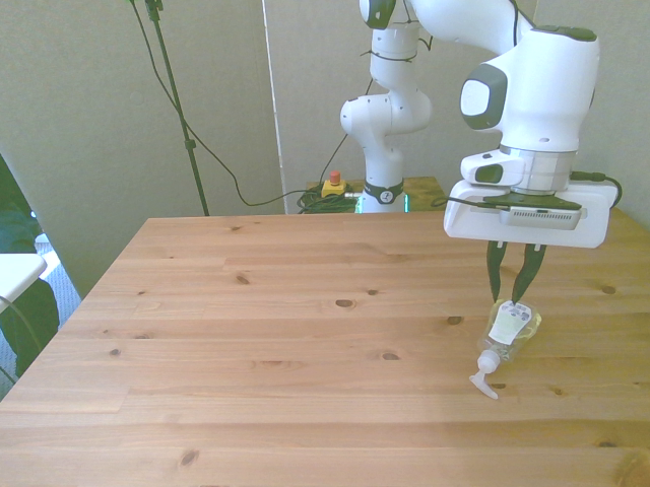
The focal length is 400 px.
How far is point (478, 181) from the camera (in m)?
0.500
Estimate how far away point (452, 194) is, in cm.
52.8
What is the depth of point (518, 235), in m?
0.529
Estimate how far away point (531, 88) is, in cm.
45.1
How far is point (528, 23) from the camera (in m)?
0.612
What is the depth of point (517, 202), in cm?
51.6
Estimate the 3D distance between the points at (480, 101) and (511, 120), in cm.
5.1
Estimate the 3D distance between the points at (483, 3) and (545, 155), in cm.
30.7
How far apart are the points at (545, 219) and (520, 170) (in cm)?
8.3
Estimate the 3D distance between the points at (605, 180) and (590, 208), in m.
0.038
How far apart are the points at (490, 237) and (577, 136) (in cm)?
15.9
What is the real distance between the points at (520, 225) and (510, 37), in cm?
31.6
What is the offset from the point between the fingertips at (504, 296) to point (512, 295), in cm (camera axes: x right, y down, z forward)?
1.0, -0.2, -0.5
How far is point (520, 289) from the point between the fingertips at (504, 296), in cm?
2.8
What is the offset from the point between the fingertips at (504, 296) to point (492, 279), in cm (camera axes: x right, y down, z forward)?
-2.4, -2.6, -1.5
